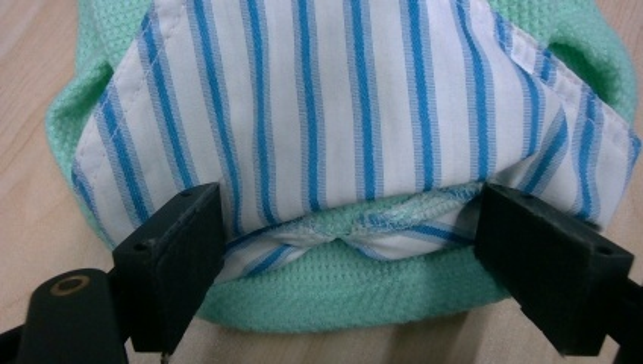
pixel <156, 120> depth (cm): 8.5
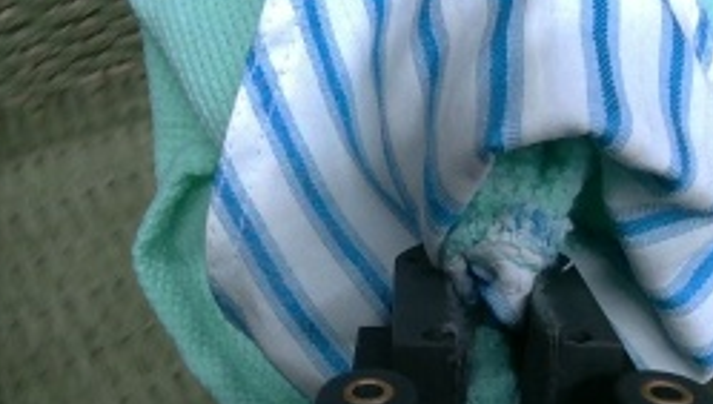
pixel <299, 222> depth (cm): 10.3
